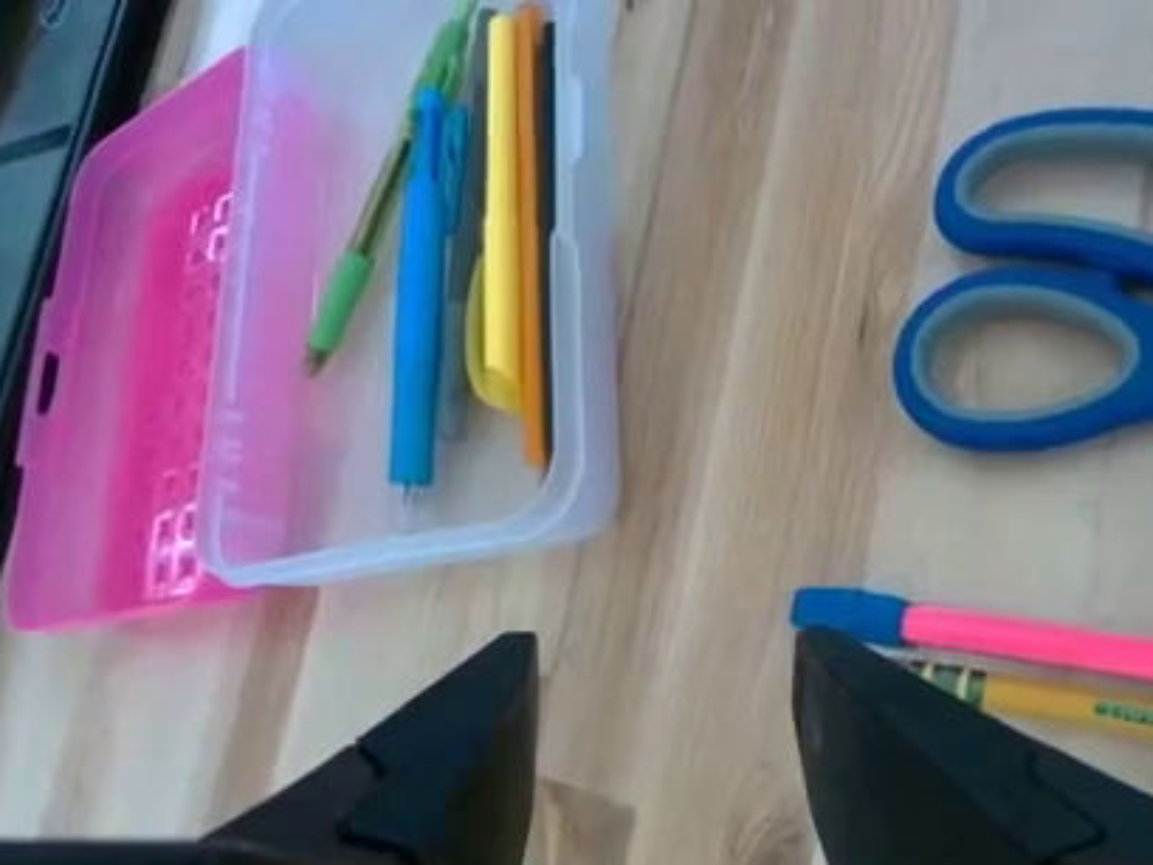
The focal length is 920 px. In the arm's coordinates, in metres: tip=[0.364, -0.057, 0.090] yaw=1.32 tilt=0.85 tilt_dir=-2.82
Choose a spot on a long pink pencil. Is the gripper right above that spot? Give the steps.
Long pink pencil: pixel (883, 621)
Spot straight below the gripper: (887, 741)
Error right in the picture ≈ 0.004 m
Error up in the picture ≈ 0.023 m
Picture right, in the arm's axes = (cos(yaw), sin(yaw)) = (cos(1.32), sin(1.32)) = (0.248, 0.969)
Picture up, in the arm's axes = (-sin(yaw), cos(yaw)) = (-0.969, 0.248)
Move = error right · picture right + error up · picture up = 0.004 · (0.248, 0.969) + 0.023 · (-0.969, 0.248) = (-0.021, 0.010) m
Target = tip + move = (0.364, -0.057) + (-0.021, 0.010) = (0.343, -0.047) m
Length of the move = √((-0.021)² + 0.010²) = 0.023 m
Lined up (within 0.02 m)? 0.023 ≥ 0.02, so no
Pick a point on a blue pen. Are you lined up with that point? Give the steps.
Blue pen: pixel (427, 212)
Spot straight below the gripper: (887, 741)
Error right in the picture ≈ -0.115 m
Error up in the picture ≈ 0.163 m
Picture right, in the arm's axes = (cos(yaw), sin(yaw)) = (cos(1.32), sin(1.32)) = (0.248, 0.969)
Picture up, in the arm's axes = (-sin(yaw), cos(yaw)) = (-0.969, 0.248)
Move = error right · picture right + error up · picture up = -0.115 · (0.248, 0.969) + 0.163 · (-0.969, 0.248) = (-0.186, -0.071) m
Target = tip + move = (0.364, -0.057) + (-0.186, -0.071) = (0.178, -0.128) m
Length of the move = √((-0.186)² + (-0.071)²) = 0.199 m
Lined up (within 0.02 m)? 0.199 ≥ 0.02, so no
